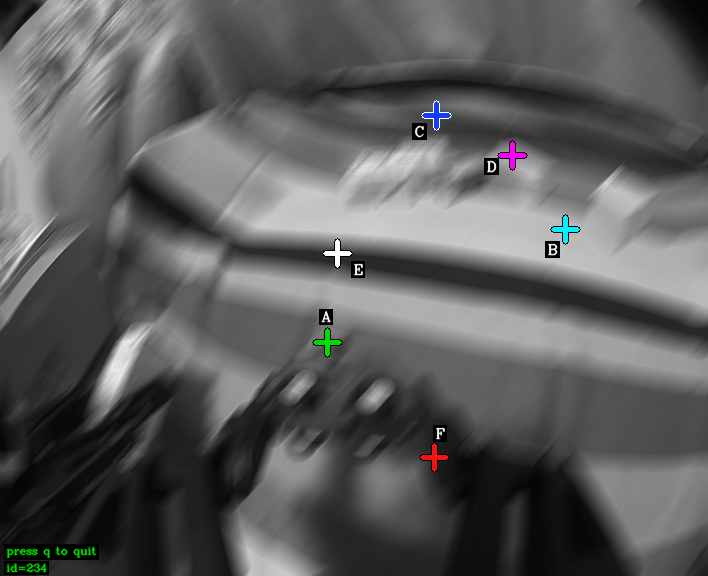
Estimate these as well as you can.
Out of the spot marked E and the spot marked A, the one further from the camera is the spot marked E.
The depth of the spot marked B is 244 mm.
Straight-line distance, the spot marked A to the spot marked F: 68 mm.
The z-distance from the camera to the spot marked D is 293 mm.
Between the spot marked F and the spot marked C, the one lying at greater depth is the spot marked C.
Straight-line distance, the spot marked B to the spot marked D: 116 mm.
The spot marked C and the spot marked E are 285 mm apart.
